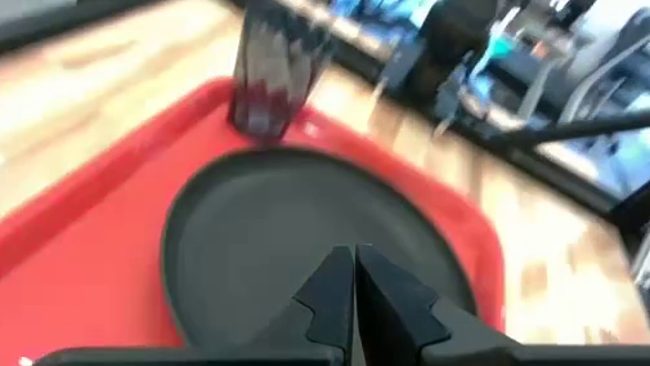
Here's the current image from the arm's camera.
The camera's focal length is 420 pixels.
Can you tell how far the spot at (x=631, y=17) is from the camera (cm)?
Answer: About 319 centimeters.
Can you tell how far the spot at (x=604, y=268) is from the camera (cm)?
Answer: About 53 centimeters.
Can you tell how far the spot at (x=404, y=18) is from the camera (cm)?
Answer: About 274 centimeters.
Can you tell how far the spot at (x=492, y=81) is from the camera (cm)?
Answer: About 195 centimeters.
Can you tell how far the spot at (x=537, y=170) is from the camera (cm)?
Answer: About 62 centimeters.
Can you tell how far the spot at (x=456, y=312) is from the camera (cm)?
Answer: About 7 centimeters.
Please tell me the depth of the spot at (x=363, y=16) as seen from the camera. In cm, please.
Answer: About 266 centimeters.
